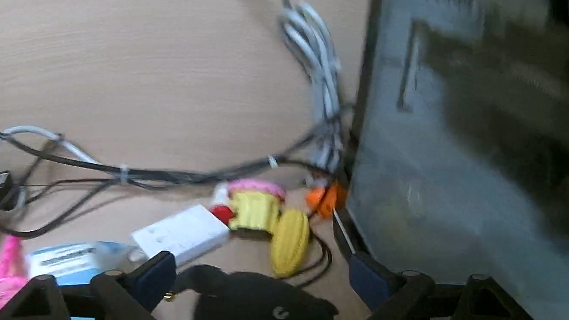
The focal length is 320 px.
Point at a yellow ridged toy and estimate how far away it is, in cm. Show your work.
Position in the image: (291, 242)
Opposite edges: (270, 239), (308, 247)
Apparent size = √((308 − 270)² + (247 − 239)²) = 39 px
True size ≈ 3.4 cm
Depth = focal length × true size / apparent size = 320 × 3.4 / 39 = 27.9 cm
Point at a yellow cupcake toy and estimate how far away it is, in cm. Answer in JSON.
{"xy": [256, 208], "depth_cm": 28.3}
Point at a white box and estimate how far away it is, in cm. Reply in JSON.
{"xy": [182, 234], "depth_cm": 27.9}
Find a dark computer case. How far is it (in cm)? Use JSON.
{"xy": [470, 84], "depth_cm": 13.8}
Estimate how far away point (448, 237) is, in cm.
15.1
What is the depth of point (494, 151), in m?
0.124
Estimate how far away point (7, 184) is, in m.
0.289
